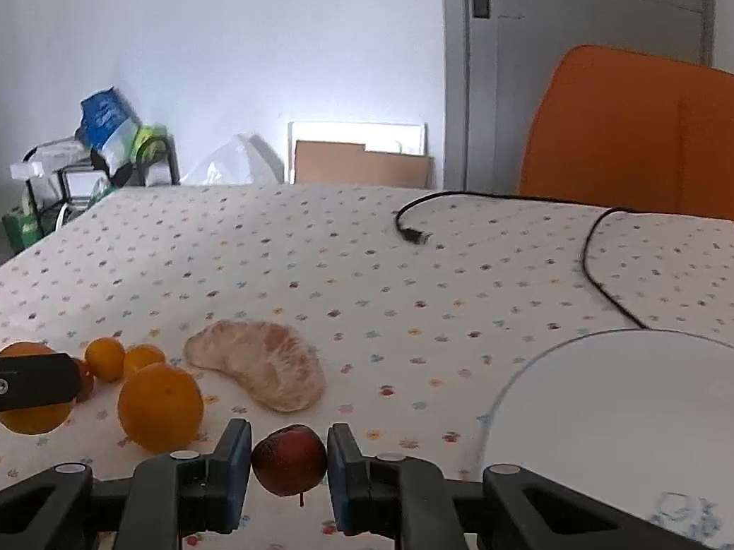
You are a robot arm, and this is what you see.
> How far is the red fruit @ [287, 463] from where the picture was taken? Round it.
around 0.12 m
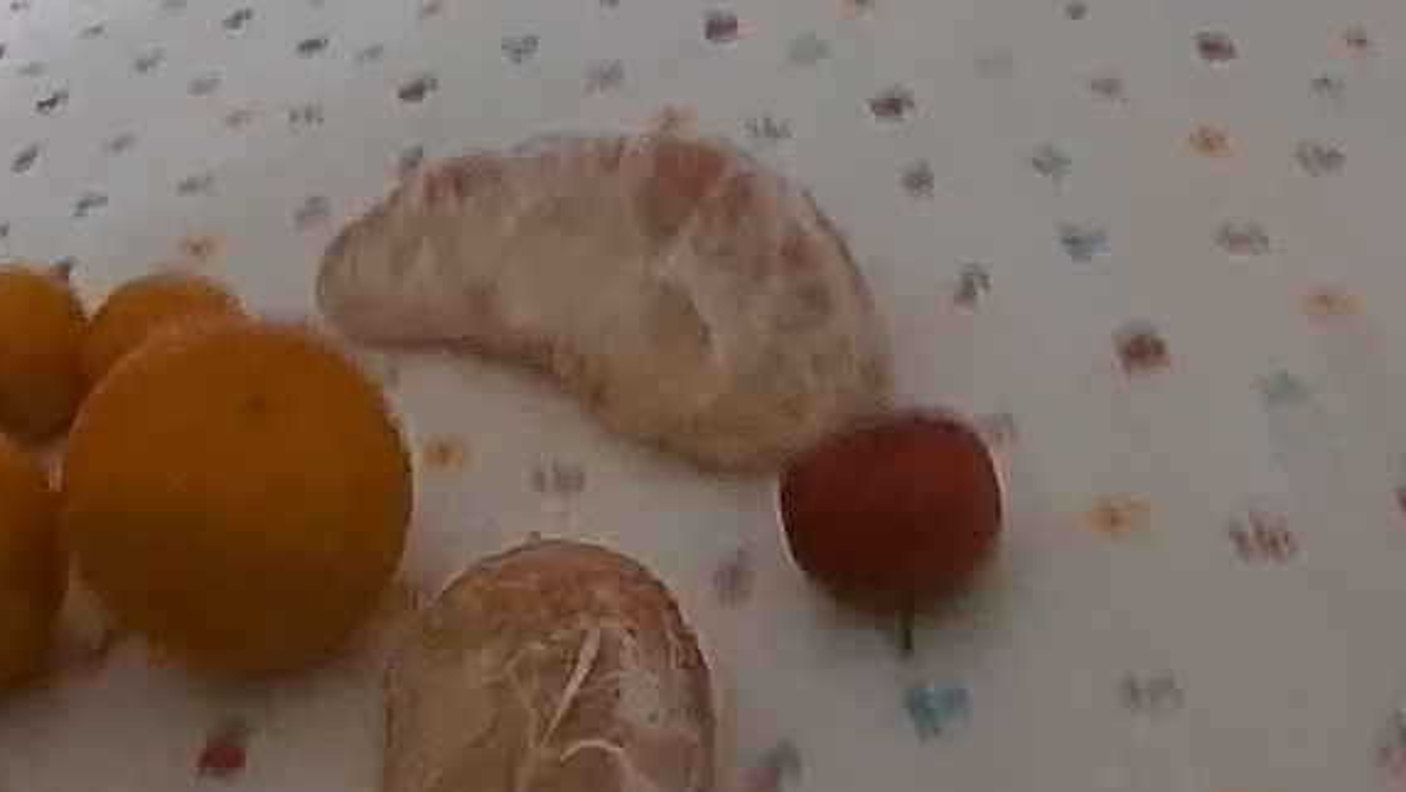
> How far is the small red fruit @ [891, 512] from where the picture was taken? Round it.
around 0.20 m
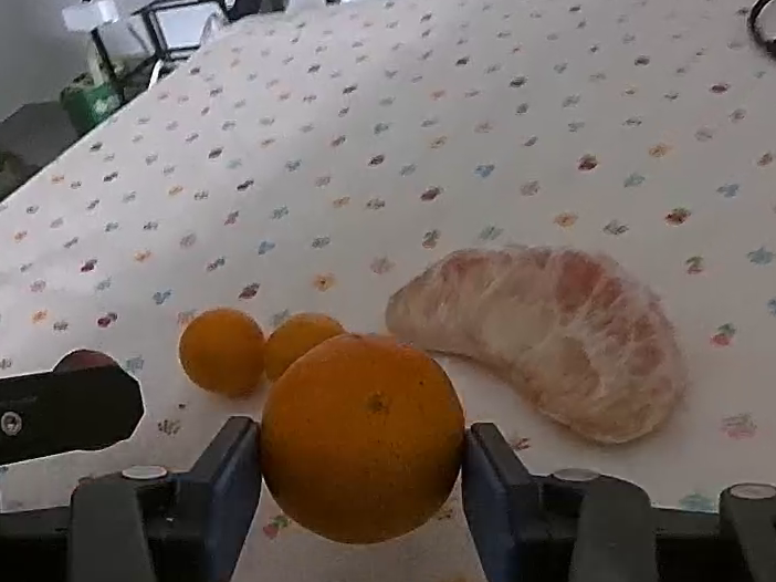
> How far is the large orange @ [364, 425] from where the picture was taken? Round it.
around 0.12 m
